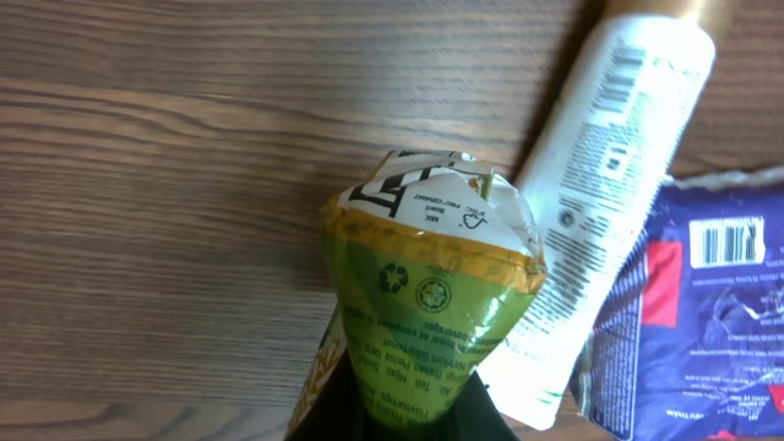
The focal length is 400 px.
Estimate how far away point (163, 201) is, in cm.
19.4
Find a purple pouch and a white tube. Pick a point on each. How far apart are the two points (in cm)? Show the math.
Purple pouch: pixel (679, 379), depth ≈ 16.8 cm
White tube: pixel (597, 164), depth ≈ 16.0 cm
Gap in the image plane ≈ 9.9 cm
Depth gap = 16.8 - 16.0 = 0.8 cm
Distance = sqrt(gap in the image plane^2 + depth gap^2) = sqrt(9.9^2 + 0.8^2) = 9.9 cm
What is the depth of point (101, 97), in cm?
18.3
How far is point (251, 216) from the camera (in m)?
0.199
